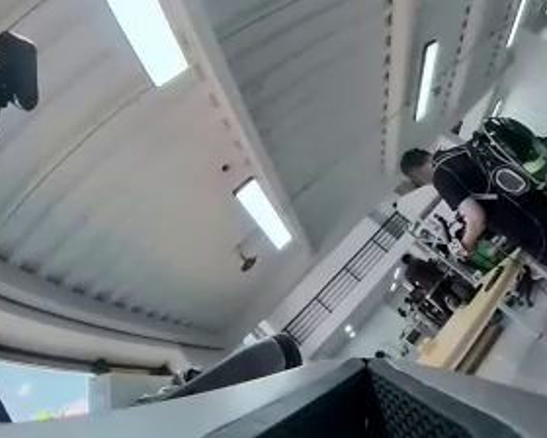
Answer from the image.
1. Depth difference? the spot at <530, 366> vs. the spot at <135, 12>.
It's 0.52 m deeper.
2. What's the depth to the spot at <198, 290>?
Its depth is about 3.35 m.
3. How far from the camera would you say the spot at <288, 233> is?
The spot at <288, 233> sits about 3.11 m away.
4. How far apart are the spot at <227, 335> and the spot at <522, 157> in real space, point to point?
It comes to 4.32 m.
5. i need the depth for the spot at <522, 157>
It's 1.03 m away.
